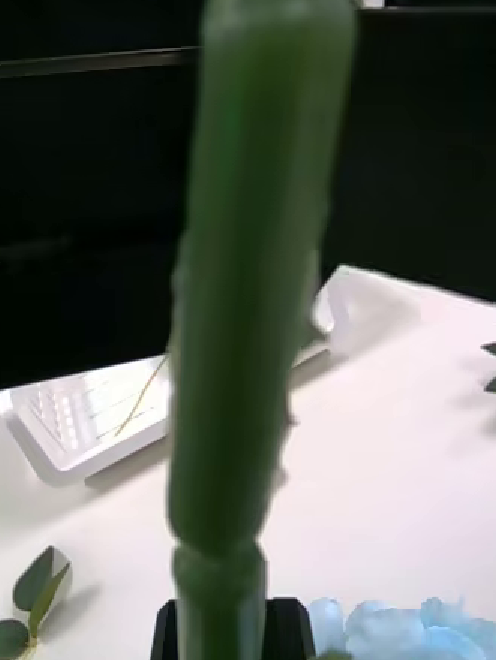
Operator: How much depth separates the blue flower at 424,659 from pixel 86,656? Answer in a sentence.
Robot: Taking the blue flower at 424,659 as the reference, pixel 86,656 is farther away by 0.168 m.
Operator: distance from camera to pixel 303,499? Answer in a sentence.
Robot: Pixel 303,499 appears at a camera distance of 0.506 m.
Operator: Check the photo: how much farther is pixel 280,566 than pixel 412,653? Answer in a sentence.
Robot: The range offset of pixel 280,566 beyond pixel 412,653 is 0.180 m.
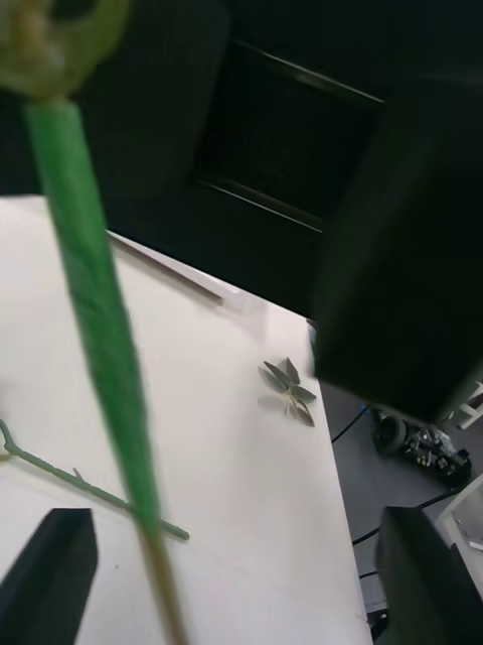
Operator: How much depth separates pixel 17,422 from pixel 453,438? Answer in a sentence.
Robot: Taking pixel 17,422 as the reference, pixel 453,438 is farther away by 2.147 m.
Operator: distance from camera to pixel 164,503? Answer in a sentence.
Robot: Pixel 164,503 appears at a camera distance of 0.366 m.
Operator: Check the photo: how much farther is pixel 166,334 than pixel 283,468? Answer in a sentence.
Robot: The range offset of pixel 166,334 beyond pixel 283,468 is 0.089 m.
